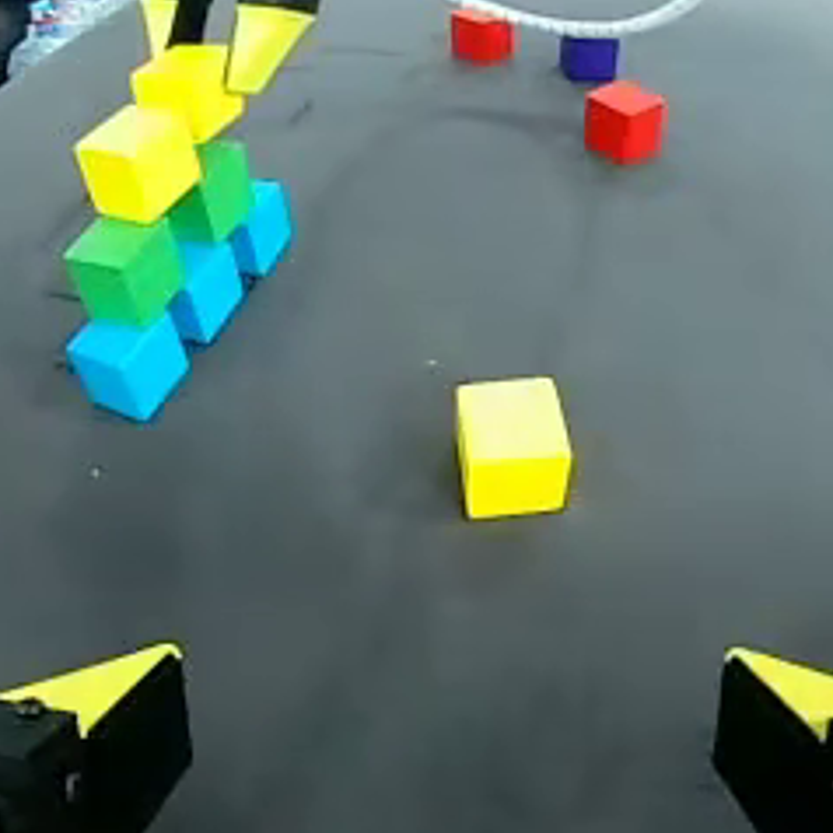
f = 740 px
For the red cube at column 621, row 110 and the green cube at column 124, row 267 to be equally far from the camera by moving only the red cube at column 621, row 110, should the red cube at column 621, row 110 go away from the camera or toward the camera? Answer: toward the camera
Seen from the camera, in which direction would pushing the red cube at column 621, row 110 sideways never bring it nearer to the blue cube at column 124, row 365: right or left? Answer: right
If a banner gradually covered the image from the top down, which of the green cube at column 124, row 267 or the yellow cube at column 512, row 442 would be hidden first? Answer: the green cube
Which is horizontally closer to the left edge of the image, the blue cube at column 124, row 365 or the yellow cube at column 512, row 442? Answer: the blue cube
If this image were mirrored top-to-bottom, would the yellow cube at column 512, row 442 then be to the left or right of the green cube at column 124, row 267? Answer: right
Rebuilding this photo as paper cutout layers, should the yellow cube at column 512, row 442 be placed in front of the red cube at column 621, row 110? Answer: yes
